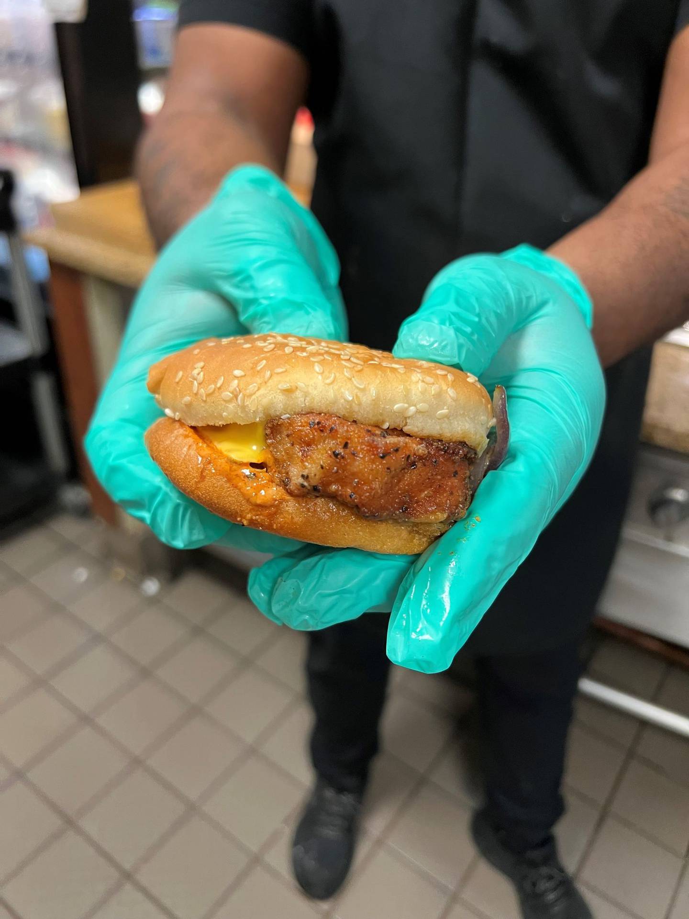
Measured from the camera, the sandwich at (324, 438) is 27.3 centimeters away.
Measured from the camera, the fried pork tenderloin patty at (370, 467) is 27.5 centimeters away.
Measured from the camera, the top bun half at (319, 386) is 27.1 centimeters away.
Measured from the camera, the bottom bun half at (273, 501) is 28.1 centimeters away.
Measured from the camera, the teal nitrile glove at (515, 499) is 28.1 centimeters away.
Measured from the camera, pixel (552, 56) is 36.3 centimeters away.
